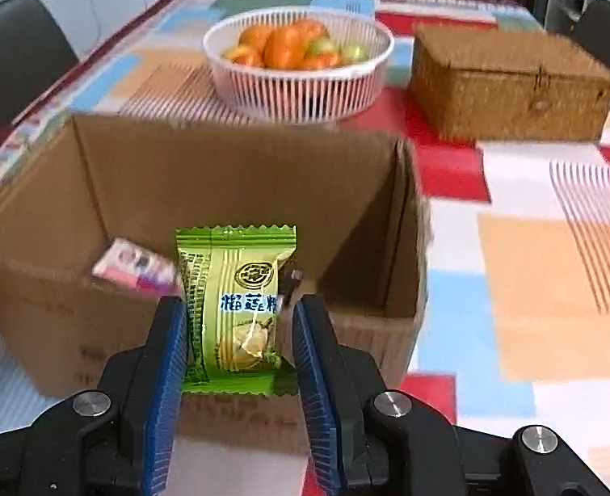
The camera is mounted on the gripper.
- Which is nearer to us in this shot, the point at <140, 186> or the point at <377, 350>?
= point at <377, 350>
- Would you say the point at <397, 97> or the point at <7, 10> is farther from the camera?
= point at <7, 10>
- Report the depth value at the point at <334, 442>. Give it in centimetres.
= 8.0
- What's the depth to the point at <64, 124>? Give it in centimetres.
= 30.5
- Tell me if the point at <313, 476> is beyond 50 centimetres from the camera. Reply YES or NO.
= NO
